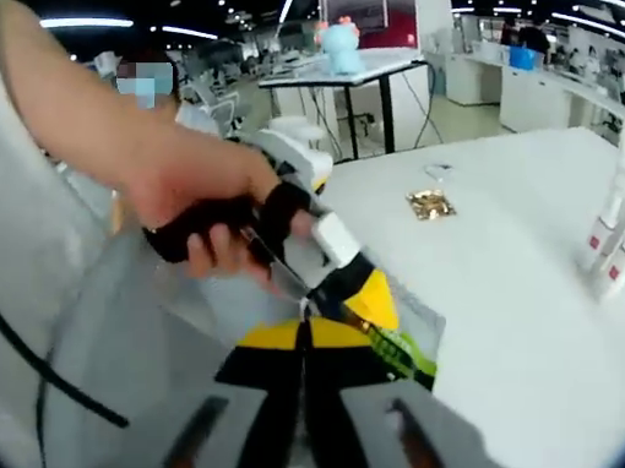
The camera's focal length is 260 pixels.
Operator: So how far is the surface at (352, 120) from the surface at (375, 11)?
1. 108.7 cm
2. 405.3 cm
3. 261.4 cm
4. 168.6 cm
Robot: 1
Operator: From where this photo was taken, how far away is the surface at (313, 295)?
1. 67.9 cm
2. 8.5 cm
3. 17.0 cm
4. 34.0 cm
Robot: 3
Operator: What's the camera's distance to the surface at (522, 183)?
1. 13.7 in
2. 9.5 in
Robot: 1
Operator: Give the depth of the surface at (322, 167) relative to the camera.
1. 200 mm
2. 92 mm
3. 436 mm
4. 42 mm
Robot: 1
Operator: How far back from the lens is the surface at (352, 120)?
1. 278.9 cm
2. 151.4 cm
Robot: 2
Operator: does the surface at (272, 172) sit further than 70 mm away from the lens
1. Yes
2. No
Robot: 1
